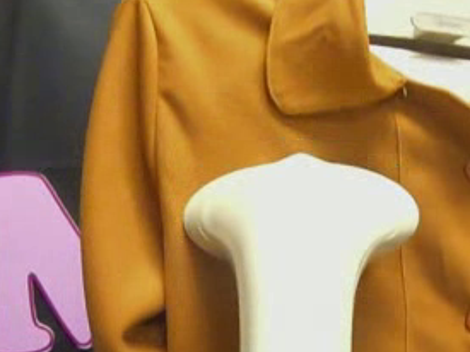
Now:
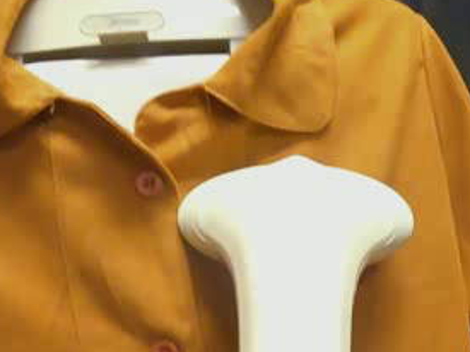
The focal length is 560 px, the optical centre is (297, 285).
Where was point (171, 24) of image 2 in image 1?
out of view
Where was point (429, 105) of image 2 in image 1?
out of view
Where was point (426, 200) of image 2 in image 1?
out of view
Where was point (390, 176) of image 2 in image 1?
out of view
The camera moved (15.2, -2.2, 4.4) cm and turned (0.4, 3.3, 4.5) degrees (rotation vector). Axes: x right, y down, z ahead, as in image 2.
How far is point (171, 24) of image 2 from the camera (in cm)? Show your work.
In image 1: out of view, so can't triangulate
Depth ≈ 28.0 cm
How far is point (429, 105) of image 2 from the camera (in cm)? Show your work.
In image 1: out of view, so can't triangulate
Depth ≈ 31.4 cm
